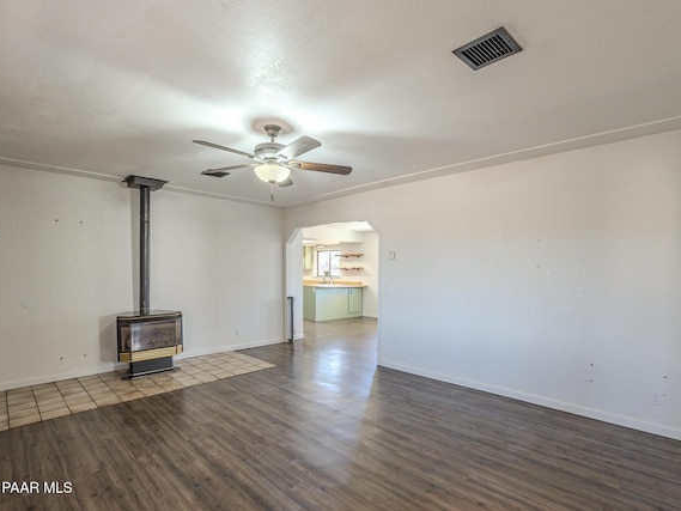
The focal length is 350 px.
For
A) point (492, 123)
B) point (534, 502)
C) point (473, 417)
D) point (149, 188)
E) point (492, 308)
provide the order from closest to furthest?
point (534, 502), point (492, 123), point (473, 417), point (492, 308), point (149, 188)

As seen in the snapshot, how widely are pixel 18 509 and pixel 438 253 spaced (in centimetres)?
433

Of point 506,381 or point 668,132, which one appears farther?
point 506,381

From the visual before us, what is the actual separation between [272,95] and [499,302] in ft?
10.6

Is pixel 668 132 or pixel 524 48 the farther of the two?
pixel 668 132

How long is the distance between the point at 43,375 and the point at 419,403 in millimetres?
4529

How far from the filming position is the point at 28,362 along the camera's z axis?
4209 millimetres

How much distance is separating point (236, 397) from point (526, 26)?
13.2 ft

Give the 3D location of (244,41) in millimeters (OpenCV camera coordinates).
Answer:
(-498, -1113, 1828)

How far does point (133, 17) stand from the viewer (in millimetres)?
1661

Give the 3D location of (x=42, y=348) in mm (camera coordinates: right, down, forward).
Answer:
(-3668, 1150, 4300)

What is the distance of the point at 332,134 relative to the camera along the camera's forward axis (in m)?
3.12

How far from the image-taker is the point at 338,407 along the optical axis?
11.9 ft

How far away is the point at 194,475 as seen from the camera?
2445mm

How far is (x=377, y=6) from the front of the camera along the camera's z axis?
63.2 inches

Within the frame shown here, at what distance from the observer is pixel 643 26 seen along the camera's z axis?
174cm

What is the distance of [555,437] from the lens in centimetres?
302

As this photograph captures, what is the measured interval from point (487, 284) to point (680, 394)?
71.3 inches

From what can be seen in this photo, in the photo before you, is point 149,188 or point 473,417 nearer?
point 473,417

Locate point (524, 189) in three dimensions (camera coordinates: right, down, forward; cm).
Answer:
(200, -71, 386)

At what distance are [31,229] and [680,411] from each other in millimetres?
6910

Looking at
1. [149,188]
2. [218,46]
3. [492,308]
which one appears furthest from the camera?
[149,188]

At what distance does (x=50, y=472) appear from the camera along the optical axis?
8.07ft
